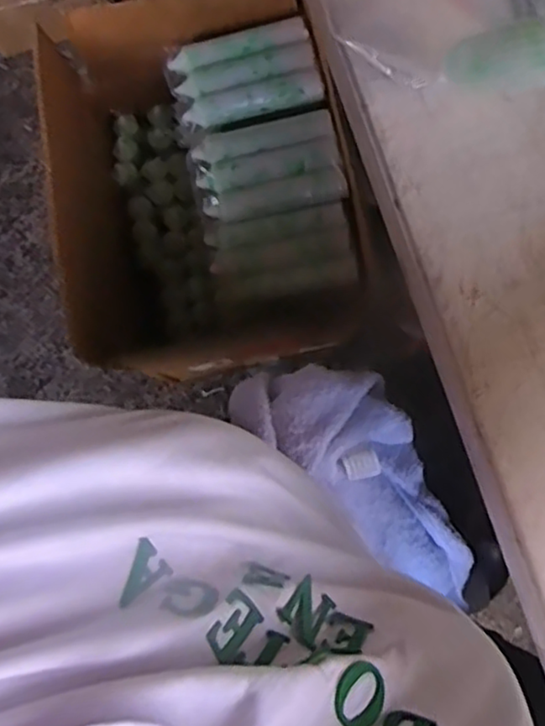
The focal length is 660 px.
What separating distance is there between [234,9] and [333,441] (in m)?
0.486

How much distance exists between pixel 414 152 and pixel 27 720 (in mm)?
334

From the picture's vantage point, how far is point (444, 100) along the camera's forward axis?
15.14 inches

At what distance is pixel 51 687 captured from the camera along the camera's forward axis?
0.197 m

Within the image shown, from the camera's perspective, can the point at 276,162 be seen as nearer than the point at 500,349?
No

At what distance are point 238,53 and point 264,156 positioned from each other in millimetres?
124

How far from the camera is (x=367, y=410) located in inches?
19.60

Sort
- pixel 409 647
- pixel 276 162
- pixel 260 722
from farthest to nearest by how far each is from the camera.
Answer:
pixel 276 162 → pixel 409 647 → pixel 260 722

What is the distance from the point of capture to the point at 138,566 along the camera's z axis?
9.66 inches

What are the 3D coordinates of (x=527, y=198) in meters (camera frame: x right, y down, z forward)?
(0.155, -0.099, 0.378)

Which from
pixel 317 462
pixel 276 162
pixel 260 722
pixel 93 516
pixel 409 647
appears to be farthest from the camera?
pixel 276 162

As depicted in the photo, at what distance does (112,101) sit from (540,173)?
604 millimetres

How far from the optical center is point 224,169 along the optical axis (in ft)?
2.235

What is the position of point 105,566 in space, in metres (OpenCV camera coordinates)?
(-0.056, 0.067, 0.236)

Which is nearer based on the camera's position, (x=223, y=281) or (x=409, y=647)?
(x=409, y=647)

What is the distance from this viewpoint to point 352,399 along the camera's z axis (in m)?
0.496

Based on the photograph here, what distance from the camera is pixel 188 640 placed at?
0.227 metres

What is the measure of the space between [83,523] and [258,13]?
0.630 metres

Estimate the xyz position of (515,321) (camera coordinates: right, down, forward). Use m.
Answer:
(0.142, -0.025, 0.372)

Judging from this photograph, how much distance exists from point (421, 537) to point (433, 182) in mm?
269

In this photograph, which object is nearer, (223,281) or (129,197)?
(223,281)

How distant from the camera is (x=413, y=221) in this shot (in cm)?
38.7

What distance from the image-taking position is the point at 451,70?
1.139 ft
